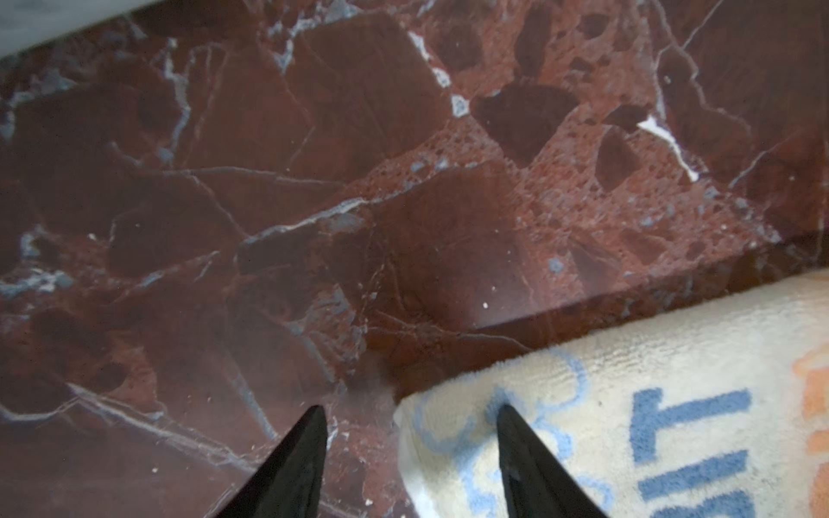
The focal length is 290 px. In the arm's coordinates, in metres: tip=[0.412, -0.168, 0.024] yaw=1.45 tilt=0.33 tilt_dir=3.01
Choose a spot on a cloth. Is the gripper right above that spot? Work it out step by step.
Cloth: at (675, 407)
Where the gripper would land: (410, 416)
Offset right in the image ≈ 0.090 m
Offset up in the image ≈ 0.003 m
Image right, in the arm's axes = (cos(yaw), sin(yaw)) = (cos(1.45), sin(1.45)) = (0.121, 0.993)
Image up, in the arm's axes = (-sin(yaw), cos(yaw)) = (-0.993, 0.121)
Move = offset right × image right + offset up × image up = 0.090 × (0.121, 0.993) + 0.003 × (-0.993, 0.121) = (0.008, 0.090) m
New position = tip + move = (0.412, -0.168) + (0.008, 0.090) = (0.420, -0.078) m
Length of the move = √(0.008² + 0.090²) = 0.090 m
Lined up (within 0.02 m)? 0.090 ≥ 0.02, so no
